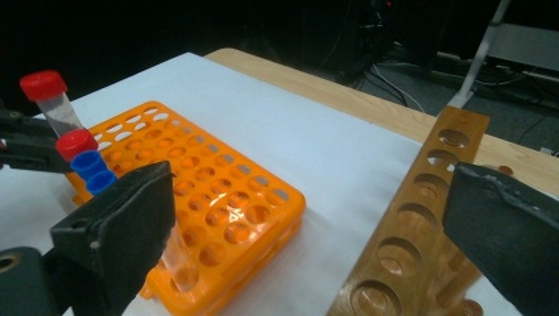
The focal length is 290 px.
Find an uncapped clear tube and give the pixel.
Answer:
(179, 260)

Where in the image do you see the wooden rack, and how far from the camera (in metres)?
(408, 223), 0.165 metres

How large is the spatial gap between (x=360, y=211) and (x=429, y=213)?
10.7 cm

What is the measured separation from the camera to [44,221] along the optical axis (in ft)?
0.914

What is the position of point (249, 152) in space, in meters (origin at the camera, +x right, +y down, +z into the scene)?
(-0.034, -0.008, 0.344)

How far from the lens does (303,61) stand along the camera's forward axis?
1.574 m

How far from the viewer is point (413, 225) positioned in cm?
16.4

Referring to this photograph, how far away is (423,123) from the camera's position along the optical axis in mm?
404

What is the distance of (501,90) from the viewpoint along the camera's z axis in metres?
1.533

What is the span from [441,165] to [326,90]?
0.308m

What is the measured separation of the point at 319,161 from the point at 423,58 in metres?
1.514

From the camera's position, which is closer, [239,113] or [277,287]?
[277,287]

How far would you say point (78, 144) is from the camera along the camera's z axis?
176 millimetres

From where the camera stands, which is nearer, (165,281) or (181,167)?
(165,281)

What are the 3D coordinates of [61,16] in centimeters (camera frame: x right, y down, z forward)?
(-62.1, -40.6, 81.2)

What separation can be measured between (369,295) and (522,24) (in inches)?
63.91

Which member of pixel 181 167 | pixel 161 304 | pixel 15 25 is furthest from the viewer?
pixel 15 25

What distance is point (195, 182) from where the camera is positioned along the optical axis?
0.245m

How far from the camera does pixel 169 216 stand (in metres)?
0.084
